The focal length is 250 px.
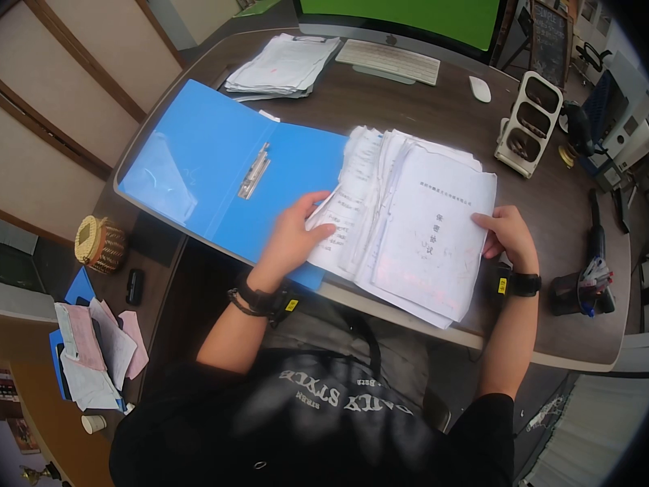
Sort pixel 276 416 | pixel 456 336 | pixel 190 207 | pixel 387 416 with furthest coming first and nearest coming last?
1. pixel 190 207
2. pixel 456 336
3. pixel 387 416
4. pixel 276 416

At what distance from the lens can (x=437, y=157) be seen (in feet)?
1.48

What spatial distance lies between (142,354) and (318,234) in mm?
639

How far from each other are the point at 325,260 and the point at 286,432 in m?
0.26

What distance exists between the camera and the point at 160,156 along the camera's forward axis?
0.44 metres

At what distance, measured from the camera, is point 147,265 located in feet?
1.98

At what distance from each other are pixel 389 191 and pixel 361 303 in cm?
20.5

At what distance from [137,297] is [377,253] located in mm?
690

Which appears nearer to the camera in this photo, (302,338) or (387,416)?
(387,416)

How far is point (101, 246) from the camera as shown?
0.52 m

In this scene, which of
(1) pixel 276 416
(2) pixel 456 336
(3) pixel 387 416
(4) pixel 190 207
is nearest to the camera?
(1) pixel 276 416

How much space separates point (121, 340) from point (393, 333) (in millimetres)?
792

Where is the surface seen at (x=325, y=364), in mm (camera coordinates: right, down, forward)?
(6, 218, 415)

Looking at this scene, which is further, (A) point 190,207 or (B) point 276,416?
(A) point 190,207

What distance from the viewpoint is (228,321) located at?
1.135 ft

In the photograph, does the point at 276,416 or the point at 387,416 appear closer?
the point at 276,416

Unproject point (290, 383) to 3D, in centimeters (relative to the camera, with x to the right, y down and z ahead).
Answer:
(-4.3, 19.4, 30.5)

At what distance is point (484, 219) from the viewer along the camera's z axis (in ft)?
1.22

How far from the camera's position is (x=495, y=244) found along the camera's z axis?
1.263ft

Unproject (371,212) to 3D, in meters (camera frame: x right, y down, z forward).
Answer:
(0.082, -0.054, 0.430)

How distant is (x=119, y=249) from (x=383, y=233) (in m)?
0.74

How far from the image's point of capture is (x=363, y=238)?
0.41 metres

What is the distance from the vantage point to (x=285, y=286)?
0.38m
